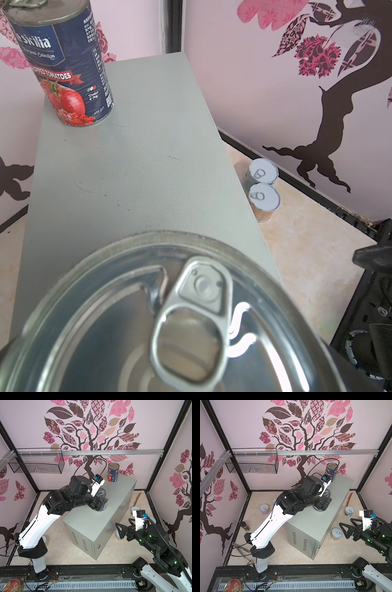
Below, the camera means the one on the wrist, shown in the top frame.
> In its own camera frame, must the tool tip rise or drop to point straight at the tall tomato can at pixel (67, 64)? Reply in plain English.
In the picture, up.
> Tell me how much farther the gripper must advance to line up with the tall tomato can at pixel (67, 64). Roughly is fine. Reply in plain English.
Approximately 17 centimeters.
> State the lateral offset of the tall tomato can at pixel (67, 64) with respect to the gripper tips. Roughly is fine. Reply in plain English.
It's 9 centimeters left.
